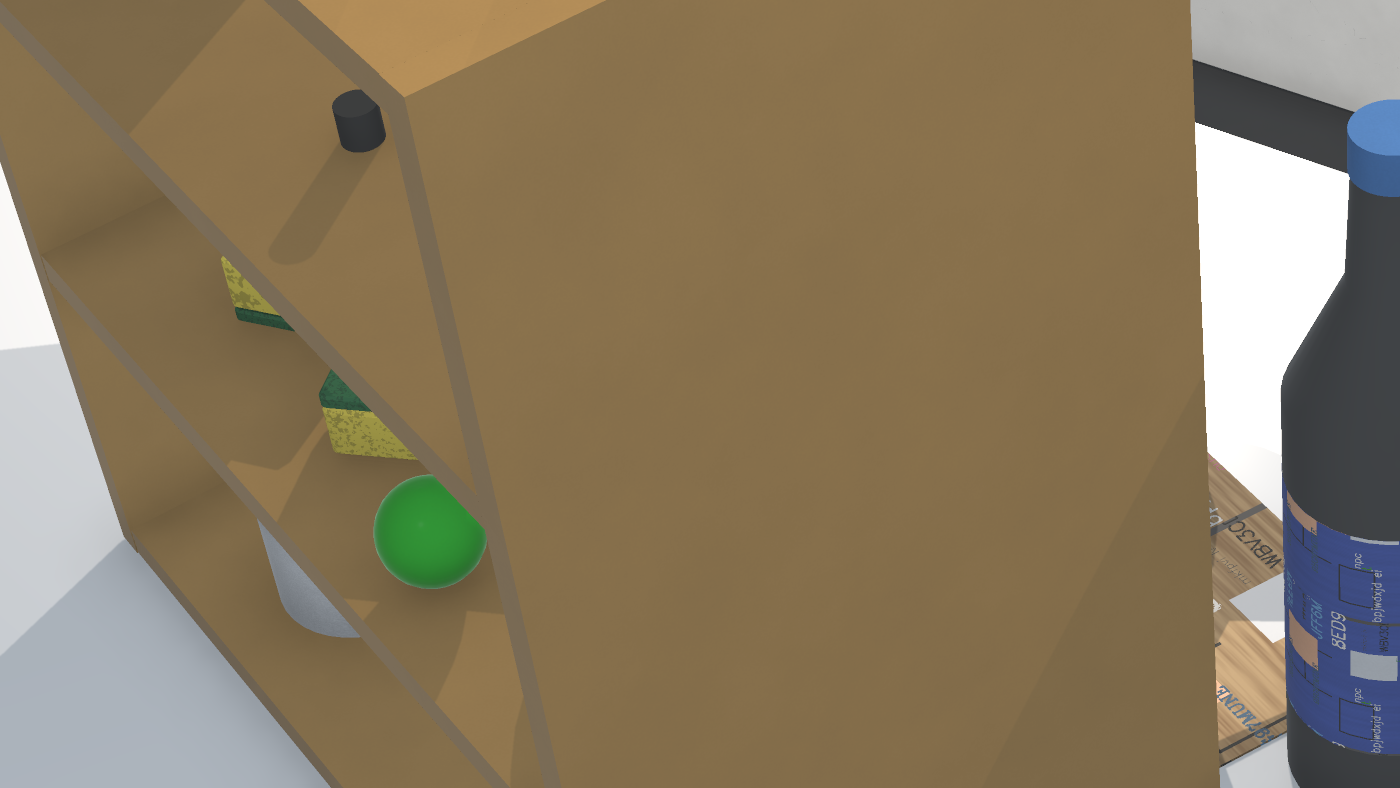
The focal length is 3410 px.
The ball near (427, 535) is how far from the camera (centimetres)? Leave out the unit.
117.1
does the camera sit more than 70 cm from the spot at pixel (136, 385)
Yes.
Give an estimate of the distance between the ball near (427, 535) and the cap near (358, 121). (Unit: centimetres) Leave out the unit.
14.7
Range to the cap near (358, 121) (centimetres)? Leave out the unit.
112.6
How far is the spot at pixel (378, 759) from where the picture was taken (centimetres)? Leave out the unit.
135.2
Of the two, the spot at pixel (668, 443) and the spot at pixel (1049, 779), which is closest to the camera?
spot at pixel (668, 443)
Camera-to-spot at pixel (1160, 203) range (centimetres)? Leave out the unit.
108.4
What is the depth value of the spot at pixel (672, 514) (centimetres)? Leave out the unit.
103.1
